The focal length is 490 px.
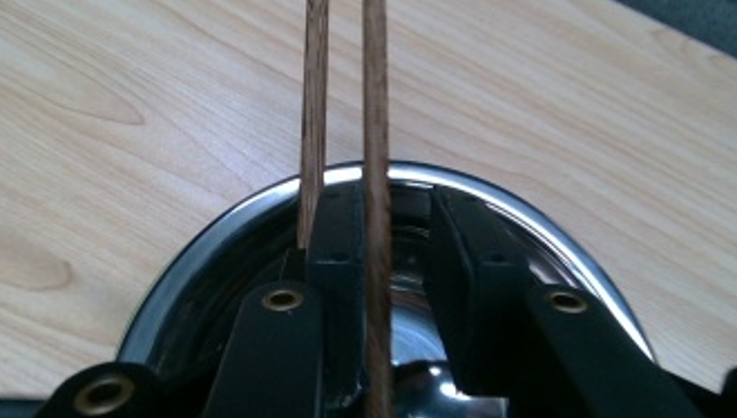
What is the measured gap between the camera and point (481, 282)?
77 millimetres

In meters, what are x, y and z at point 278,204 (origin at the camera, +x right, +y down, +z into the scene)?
(-0.024, -0.001, 0.127)

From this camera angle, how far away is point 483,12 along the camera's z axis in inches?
9.16

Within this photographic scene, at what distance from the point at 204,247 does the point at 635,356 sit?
3.88 inches

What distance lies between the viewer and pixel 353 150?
0.647 ft

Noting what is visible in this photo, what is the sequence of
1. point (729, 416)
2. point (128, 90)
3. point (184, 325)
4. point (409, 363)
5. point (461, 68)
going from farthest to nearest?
point (461, 68), point (128, 90), point (409, 363), point (184, 325), point (729, 416)

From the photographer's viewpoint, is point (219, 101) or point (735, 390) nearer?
point (735, 390)

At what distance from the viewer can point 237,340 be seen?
0.063m

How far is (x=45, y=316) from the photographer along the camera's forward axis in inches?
6.29

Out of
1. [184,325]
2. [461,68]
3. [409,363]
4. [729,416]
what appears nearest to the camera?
[729,416]

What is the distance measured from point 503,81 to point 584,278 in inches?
4.58

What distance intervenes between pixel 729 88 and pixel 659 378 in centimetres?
23.7

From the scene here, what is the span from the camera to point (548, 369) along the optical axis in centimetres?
6.4

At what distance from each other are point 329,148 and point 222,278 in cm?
8.6

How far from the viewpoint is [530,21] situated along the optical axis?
0.769 ft

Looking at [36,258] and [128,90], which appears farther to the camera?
[128,90]

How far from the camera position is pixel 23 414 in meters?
0.149

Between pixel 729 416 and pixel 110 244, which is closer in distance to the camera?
pixel 729 416

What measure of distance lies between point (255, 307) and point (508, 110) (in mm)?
173

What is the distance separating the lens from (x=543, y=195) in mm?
201

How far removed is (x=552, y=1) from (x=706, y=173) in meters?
0.107

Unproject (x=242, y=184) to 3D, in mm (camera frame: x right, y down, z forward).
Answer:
(-49, -9, 186)

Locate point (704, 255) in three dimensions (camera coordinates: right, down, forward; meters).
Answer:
(0.137, 0.019, 0.200)
